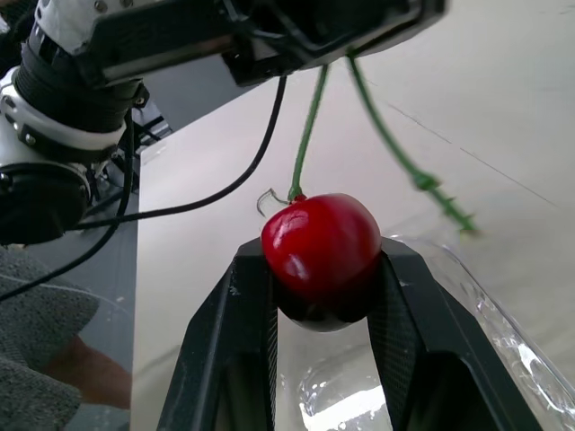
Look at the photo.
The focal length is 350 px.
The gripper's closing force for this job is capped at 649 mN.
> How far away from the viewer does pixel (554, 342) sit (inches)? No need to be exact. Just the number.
8
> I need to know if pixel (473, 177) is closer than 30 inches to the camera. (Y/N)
Y.
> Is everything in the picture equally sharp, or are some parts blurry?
No, some parts are blurry, such as the loose green stem on the right and the dark arm at the top.
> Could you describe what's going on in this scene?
A dark two-fingered gripper is holding a shiny red cherry with a green stem above a pale tabletop. A clear plastic container sits beneath it, and another dark mechanical arm with cables reaches in from the upper left. Part of a person in grey clothing shows at the lower left.
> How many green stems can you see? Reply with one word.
Two
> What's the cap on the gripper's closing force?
649 mN
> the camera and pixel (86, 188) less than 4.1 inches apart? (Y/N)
N.
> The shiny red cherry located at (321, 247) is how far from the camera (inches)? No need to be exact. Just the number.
3
